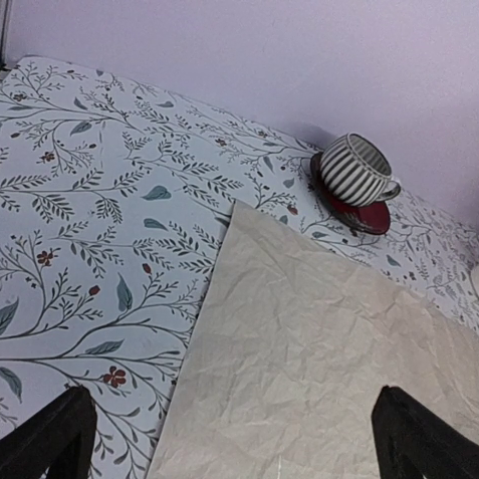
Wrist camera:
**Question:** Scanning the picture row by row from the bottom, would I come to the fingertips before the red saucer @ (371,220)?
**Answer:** yes

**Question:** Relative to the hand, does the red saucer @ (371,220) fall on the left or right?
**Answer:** right

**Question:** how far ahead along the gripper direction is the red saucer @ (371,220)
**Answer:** 14.7 in

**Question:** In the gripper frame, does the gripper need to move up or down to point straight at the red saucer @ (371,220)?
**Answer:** down

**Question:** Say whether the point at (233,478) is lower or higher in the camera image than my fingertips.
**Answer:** lower

